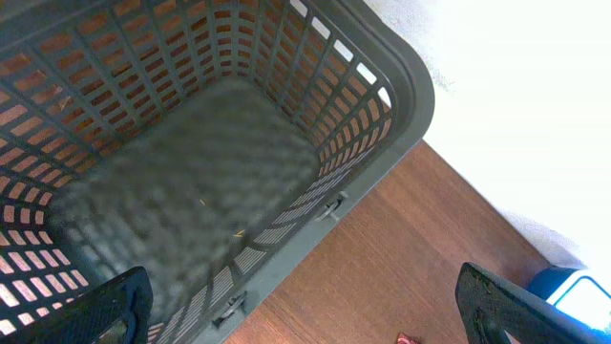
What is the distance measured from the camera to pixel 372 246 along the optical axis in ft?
1.737

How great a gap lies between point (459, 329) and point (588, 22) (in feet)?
1.535

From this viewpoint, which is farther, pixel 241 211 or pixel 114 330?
pixel 241 211

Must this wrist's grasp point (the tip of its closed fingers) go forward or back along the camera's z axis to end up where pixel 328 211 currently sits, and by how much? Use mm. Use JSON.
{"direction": "forward", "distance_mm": 138}

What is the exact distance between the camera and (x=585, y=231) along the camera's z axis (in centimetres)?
49.4

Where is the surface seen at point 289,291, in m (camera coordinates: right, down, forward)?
(-0.027, 0.186, 0.482)

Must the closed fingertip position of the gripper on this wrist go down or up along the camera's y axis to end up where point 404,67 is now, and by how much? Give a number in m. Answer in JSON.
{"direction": "up", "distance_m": 0.132}

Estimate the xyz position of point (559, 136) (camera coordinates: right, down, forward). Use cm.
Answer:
(34.5, -5.0, 41.8)

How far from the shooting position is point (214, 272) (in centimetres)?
43.7

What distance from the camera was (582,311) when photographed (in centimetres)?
49.3

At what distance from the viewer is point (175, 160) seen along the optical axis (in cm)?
46.5

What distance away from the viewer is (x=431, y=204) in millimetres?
573

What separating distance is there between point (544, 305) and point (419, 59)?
0.874 ft

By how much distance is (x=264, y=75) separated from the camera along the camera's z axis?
0.472 metres

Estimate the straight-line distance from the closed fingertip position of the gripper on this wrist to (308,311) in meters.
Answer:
0.426

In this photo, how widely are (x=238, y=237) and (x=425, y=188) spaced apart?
13.85 inches

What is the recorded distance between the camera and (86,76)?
318mm

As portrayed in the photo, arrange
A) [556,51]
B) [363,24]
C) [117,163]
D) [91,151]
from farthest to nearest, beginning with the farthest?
[117,163], [91,151], [556,51], [363,24]

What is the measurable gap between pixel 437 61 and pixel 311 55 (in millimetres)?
219

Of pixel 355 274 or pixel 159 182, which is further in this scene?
pixel 355 274

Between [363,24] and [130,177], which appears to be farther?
[130,177]

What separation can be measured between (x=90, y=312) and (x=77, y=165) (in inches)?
16.61

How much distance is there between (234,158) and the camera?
19.06 inches

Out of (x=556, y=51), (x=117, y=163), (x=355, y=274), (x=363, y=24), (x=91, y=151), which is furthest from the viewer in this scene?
(x=355, y=274)

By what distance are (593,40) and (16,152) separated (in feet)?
2.024

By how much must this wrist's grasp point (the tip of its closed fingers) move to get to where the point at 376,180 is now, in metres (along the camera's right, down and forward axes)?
(0.057, -0.028, 0.152)

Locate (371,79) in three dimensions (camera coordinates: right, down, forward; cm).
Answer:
(7.2, -10.3, 34.3)
